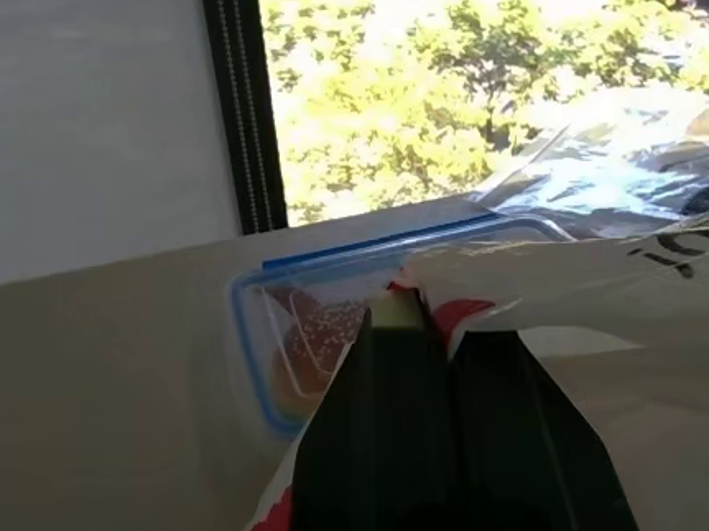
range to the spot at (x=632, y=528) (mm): 61
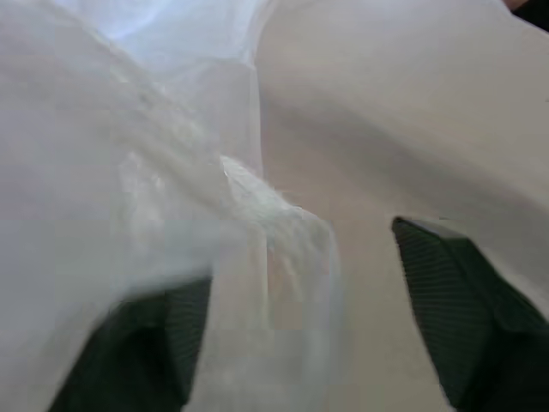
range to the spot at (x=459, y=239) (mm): 74
